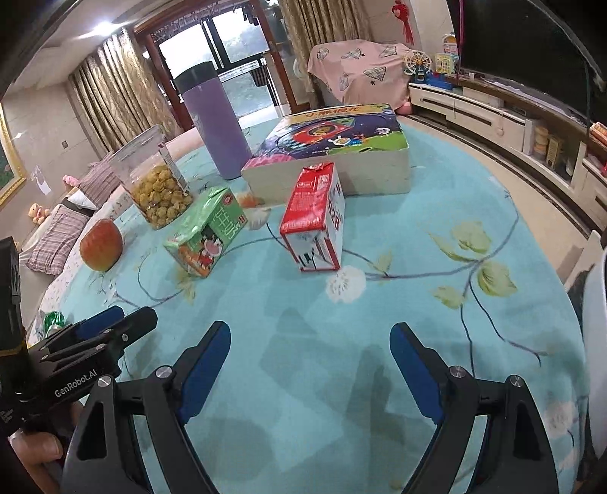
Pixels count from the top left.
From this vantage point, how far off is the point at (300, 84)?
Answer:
84.7 in
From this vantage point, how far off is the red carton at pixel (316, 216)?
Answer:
5.9 in
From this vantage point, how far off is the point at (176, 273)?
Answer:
8.9 in
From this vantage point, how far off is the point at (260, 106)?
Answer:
123.1 in
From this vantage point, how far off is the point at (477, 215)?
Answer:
6.8 in
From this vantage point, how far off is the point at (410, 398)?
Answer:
4.1 in
